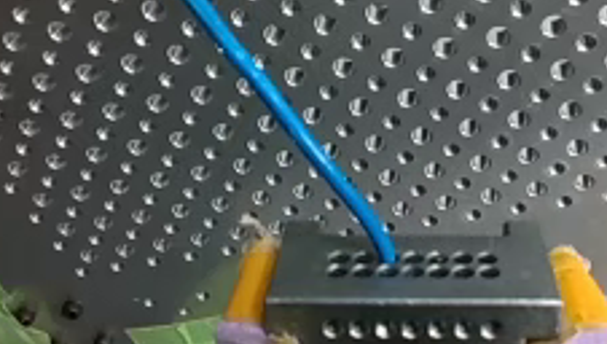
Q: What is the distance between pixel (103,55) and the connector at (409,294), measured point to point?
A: ~24.1cm
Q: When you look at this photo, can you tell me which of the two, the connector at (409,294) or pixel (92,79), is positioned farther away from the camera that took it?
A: pixel (92,79)
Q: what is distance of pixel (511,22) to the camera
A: ~28.2cm
